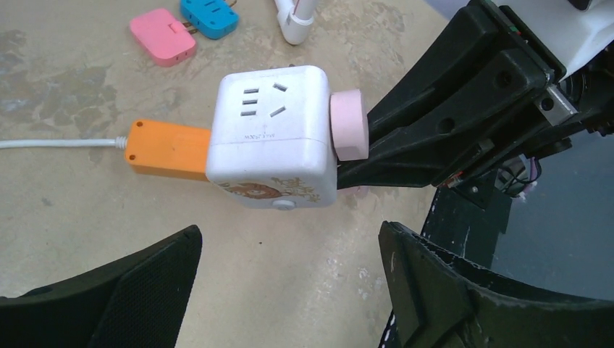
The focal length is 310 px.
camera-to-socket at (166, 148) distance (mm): 313
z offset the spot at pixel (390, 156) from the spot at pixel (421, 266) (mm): 70
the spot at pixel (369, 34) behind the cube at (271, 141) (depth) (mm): 376
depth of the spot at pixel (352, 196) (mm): 403
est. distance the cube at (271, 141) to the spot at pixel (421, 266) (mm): 78
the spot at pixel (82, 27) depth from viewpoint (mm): 355
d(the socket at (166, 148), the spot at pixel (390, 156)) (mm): 233
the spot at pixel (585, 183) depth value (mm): 569
